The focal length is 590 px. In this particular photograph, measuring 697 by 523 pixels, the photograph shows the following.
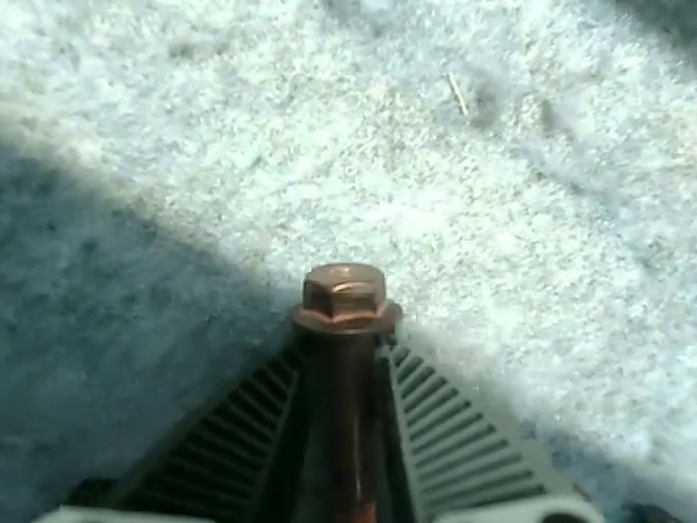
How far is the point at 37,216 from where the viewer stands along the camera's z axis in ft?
0.358

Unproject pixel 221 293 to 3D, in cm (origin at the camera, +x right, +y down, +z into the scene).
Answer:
(-2.5, 0.6, 11.7)

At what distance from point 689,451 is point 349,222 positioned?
9.9 cm

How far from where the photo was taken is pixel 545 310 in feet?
0.415

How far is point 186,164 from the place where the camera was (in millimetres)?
110

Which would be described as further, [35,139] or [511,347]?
[511,347]

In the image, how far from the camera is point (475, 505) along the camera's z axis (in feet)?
0.260

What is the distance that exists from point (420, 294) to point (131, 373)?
2.37 inches

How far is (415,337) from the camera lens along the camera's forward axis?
0.407 ft

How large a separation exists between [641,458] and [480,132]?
0.281 ft

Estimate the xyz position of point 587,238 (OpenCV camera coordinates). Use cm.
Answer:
(5.0, -0.5, 12.4)

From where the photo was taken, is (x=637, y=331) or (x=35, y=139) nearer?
(x=35, y=139)

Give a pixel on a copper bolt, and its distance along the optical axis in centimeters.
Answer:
[343, 297], 11.1 centimeters

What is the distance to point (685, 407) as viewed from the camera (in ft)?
0.447

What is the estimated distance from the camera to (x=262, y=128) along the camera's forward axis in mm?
111

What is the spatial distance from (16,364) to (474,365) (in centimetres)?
9.2

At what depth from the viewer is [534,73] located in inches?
4.53
